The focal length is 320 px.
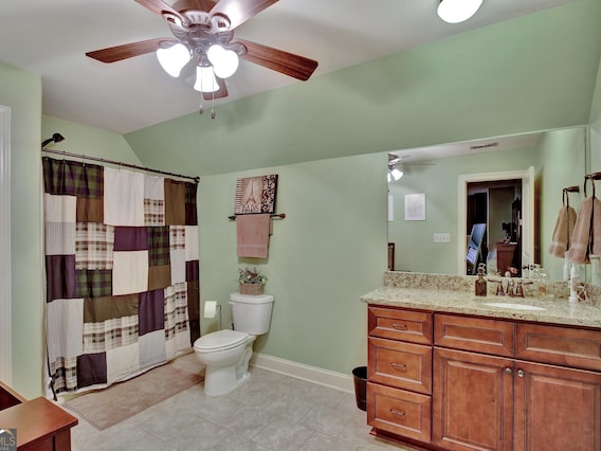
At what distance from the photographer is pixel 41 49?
184 cm

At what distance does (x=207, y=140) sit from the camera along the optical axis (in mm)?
3032

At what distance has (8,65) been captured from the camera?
77.6 inches

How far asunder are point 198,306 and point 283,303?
3.61ft

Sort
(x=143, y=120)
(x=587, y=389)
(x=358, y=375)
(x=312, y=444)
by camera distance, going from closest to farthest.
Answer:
(x=587, y=389), (x=312, y=444), (x=358, y=375), (x=143, y=120)

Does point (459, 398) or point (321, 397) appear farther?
point (321, 397)

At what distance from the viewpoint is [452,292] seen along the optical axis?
222cm

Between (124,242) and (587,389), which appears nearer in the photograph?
(587,389)

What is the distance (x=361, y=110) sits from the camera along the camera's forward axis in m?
2.28

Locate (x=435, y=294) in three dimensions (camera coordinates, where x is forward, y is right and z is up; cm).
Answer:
(214, 89, -46)

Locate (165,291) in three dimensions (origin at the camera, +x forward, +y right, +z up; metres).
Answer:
(3.11, -1.35, -0.66)

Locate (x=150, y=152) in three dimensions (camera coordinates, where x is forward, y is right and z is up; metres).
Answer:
(3.47, -1.67, 0.81)

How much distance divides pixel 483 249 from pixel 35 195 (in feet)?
10.1

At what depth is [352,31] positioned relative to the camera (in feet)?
5.65

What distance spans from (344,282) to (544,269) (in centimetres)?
134

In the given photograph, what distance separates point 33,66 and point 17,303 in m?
1.55

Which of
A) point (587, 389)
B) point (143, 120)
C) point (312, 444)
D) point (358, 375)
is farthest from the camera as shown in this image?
point (143, 120)

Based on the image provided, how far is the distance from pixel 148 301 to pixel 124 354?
483mm

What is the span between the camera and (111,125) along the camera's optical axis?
10.3 feet

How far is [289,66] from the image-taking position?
1.56 meters

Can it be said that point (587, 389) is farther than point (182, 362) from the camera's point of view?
No

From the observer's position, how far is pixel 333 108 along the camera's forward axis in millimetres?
2340

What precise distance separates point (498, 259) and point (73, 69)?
3.13 m
